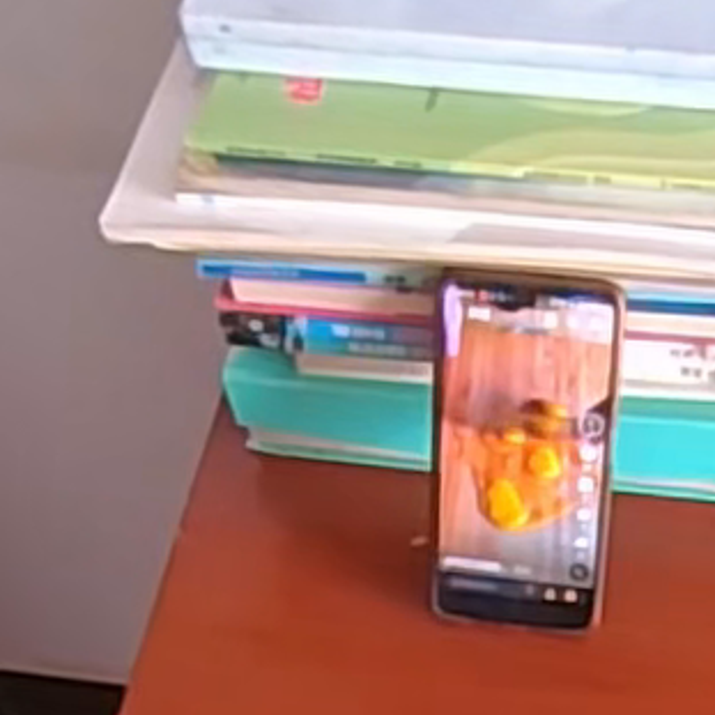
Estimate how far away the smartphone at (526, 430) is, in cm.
62.9
